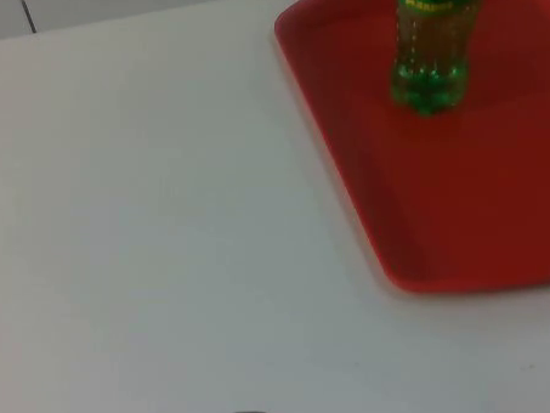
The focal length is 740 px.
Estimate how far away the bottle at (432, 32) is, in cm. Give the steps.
Physical span ≈ 5.4 cm
Edges: (397, 31), (469, 34)
Span in the image = √((469 - 397)² + (34 - 31)²) = 72 px
Distance = focal length · physical span / span in the image = 740 · 5.4 / 72 = 55.5 cm
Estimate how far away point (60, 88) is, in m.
0.666
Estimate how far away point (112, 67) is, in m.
0.682
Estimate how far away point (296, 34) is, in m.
0.680
